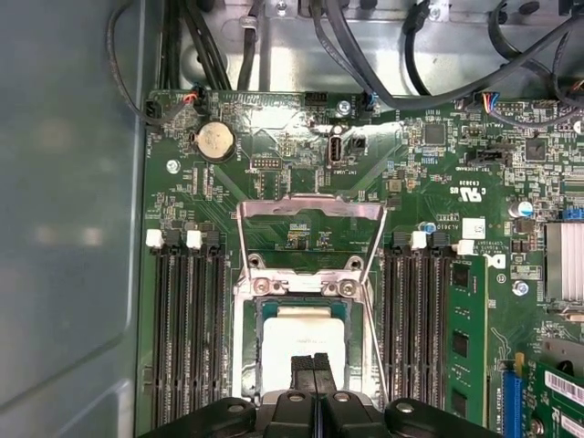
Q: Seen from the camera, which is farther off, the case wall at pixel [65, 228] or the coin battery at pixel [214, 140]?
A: The coin battery.
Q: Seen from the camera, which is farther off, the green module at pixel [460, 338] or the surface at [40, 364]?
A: The green module at pixel [460, 338].
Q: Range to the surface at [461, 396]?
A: 18.0 cm.
